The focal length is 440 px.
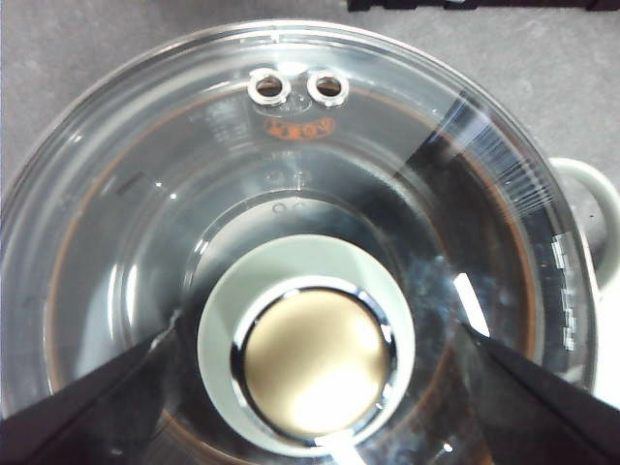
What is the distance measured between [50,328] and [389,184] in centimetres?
18.1

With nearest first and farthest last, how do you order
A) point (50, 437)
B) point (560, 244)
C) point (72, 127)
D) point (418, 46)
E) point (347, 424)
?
1. point (50, 437)
2. point (347, 424)
3. point (72, 127)
4. point (560, 244)
5. point (418, 46)

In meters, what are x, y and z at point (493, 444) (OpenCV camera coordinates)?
(0.041, 0.051, 0.105)

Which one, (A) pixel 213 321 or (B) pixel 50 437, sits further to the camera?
(A) pixel 213 321

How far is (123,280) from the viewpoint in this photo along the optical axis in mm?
226

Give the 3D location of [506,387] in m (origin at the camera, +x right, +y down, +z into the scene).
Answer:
(0.040, 0.034, 0.097)

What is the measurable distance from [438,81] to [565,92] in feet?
0.677

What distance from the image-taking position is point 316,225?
10.68 inches

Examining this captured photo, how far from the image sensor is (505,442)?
0.100 meters

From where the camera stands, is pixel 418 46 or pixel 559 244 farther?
pixel 418 46

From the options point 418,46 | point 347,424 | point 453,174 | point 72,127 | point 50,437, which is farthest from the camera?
point 418,46

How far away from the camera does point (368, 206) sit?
0.882ft

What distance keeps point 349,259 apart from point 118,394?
0.230 ft

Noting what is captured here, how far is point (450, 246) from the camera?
0.251 m

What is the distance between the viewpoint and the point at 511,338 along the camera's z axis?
207 millimetres

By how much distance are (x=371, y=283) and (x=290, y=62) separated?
97 mm

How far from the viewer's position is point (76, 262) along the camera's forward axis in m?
0.190

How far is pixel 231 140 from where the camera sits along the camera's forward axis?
0.654 feet

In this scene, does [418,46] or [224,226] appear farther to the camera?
[418,46]

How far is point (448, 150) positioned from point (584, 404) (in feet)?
0.452

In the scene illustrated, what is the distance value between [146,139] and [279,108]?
0.055 m

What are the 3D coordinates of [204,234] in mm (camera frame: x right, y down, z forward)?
(-70, 2, 261)

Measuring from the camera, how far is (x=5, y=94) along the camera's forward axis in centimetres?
30.4
